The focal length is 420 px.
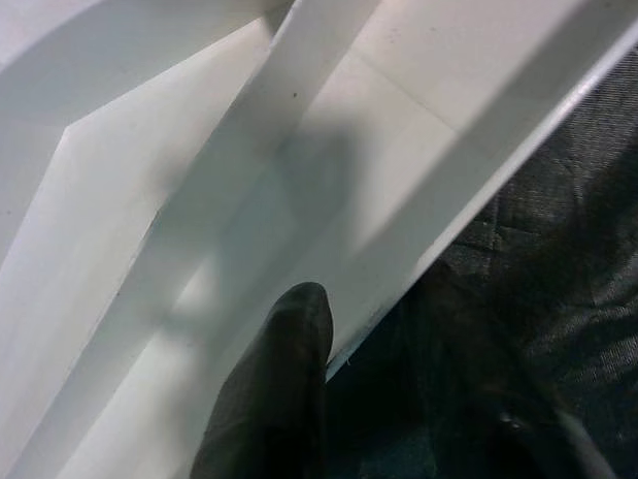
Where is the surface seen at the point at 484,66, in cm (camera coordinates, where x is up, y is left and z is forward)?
(5.0, -4.8, 12.0)

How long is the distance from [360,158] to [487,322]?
0.257 feet

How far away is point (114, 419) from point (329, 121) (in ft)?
0.51

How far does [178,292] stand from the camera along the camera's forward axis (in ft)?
0.54

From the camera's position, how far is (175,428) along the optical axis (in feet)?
0.57

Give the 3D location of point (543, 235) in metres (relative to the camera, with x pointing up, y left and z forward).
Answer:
(0.001, -0.061, 0.112)

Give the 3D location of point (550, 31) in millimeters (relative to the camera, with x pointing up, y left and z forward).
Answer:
(55, -61, 109)

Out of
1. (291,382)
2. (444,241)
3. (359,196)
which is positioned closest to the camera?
(291,382)

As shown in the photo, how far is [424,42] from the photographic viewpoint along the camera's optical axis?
5.06 inches

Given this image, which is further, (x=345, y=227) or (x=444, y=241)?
(x=345, y=227)

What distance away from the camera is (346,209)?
0.14 meters

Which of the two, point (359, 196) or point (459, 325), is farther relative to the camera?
point (359, 196)

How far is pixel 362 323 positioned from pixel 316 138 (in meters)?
0.06

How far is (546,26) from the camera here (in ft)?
0.36

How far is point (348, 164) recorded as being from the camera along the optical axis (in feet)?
0.45

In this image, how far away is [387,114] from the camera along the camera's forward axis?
0.435 feet

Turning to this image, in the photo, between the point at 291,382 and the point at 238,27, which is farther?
the point at 238,27

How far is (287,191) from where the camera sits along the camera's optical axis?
145 mm

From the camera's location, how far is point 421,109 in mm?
128

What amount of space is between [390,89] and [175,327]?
0.401 ft

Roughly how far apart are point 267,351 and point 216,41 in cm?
12.9

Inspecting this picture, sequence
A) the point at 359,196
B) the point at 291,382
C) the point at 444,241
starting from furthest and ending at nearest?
the point at 359,196
the point at 444,241
the point at 291,382
